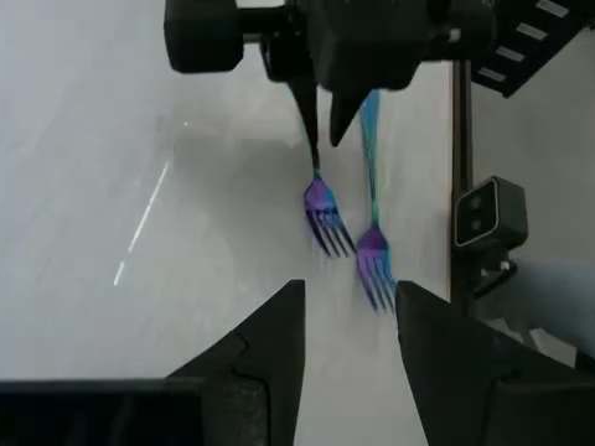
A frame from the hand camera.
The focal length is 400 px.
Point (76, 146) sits 26cm from the camera.
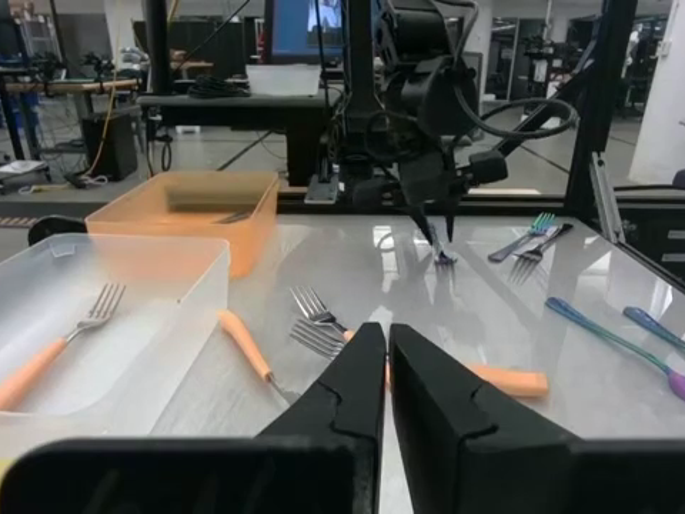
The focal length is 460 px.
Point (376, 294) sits 51cm from the camera.
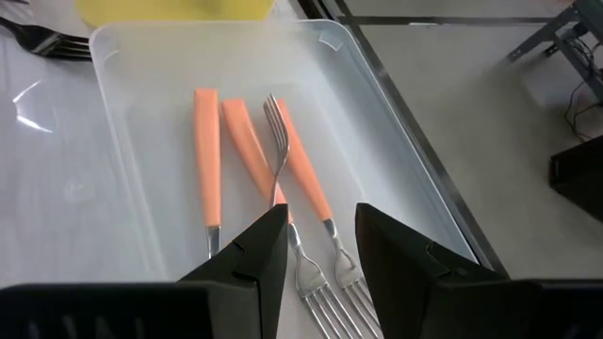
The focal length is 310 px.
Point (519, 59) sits 246cm from the camera.
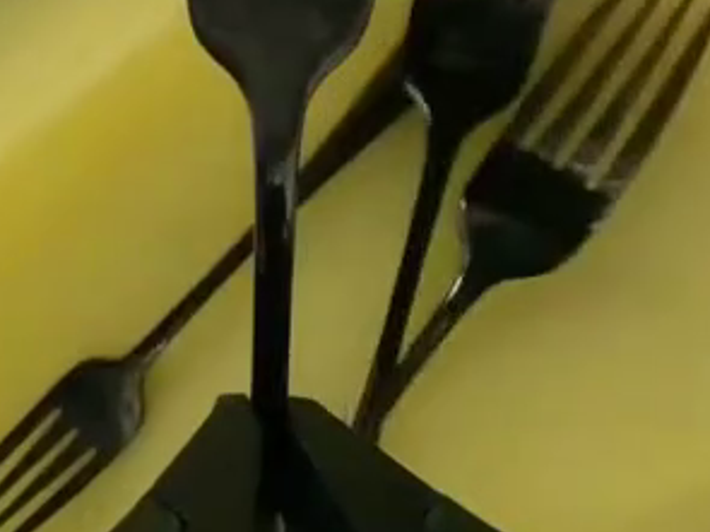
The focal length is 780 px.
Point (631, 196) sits 18cm from the camera.
